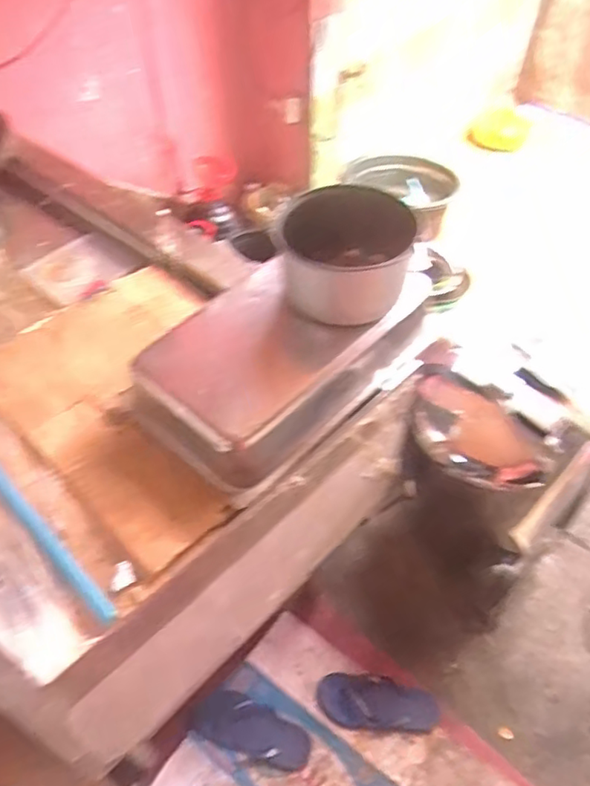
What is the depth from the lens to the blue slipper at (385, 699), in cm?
130.0
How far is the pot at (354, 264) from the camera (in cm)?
97.3
